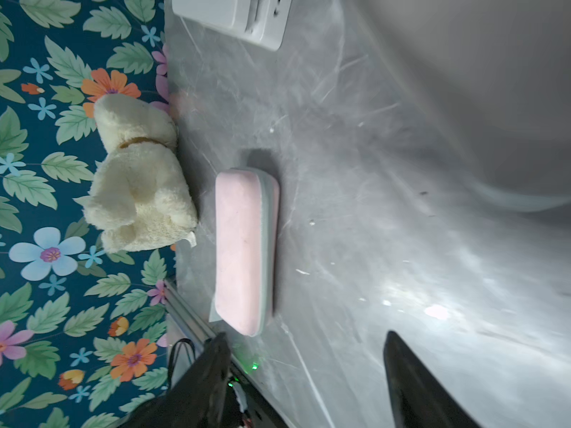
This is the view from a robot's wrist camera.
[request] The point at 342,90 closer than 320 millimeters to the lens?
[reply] Yes
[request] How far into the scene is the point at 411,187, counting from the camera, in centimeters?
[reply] 16.0 centimeters
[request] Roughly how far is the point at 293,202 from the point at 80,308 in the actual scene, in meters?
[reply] 0.520 meters
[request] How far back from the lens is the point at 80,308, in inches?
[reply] 19.8 inches
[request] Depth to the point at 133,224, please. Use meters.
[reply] 0.370 meters
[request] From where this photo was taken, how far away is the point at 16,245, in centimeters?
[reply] 42.4 centimeters
